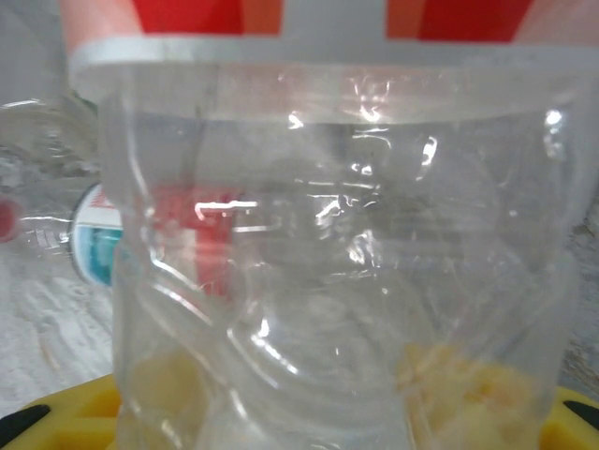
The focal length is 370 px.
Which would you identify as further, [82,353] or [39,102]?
[39,102]

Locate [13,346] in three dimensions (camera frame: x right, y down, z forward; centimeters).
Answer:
(-19.3, 8.1, 24.4)

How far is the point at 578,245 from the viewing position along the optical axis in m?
0.219

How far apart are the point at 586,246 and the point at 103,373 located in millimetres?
310

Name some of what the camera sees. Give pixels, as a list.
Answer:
- upright bottle [337,281]

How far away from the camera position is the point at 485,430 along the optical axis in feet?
0.184

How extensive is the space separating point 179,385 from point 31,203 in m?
0.279

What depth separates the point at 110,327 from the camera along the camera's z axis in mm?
240

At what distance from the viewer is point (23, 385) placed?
0.770ft

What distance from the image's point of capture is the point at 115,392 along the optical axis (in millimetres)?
71

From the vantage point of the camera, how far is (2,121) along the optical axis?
0.999 feet

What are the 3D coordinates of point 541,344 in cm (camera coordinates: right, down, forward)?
(13.8, 6.8, 20.8)

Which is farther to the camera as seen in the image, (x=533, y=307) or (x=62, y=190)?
(x=62, y=190)

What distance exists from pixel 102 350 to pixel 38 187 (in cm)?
14.0

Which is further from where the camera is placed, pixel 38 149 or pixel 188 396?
pixel 38 149

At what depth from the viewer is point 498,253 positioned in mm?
231

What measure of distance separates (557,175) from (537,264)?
6.7cm

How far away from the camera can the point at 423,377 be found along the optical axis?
0.247 ft
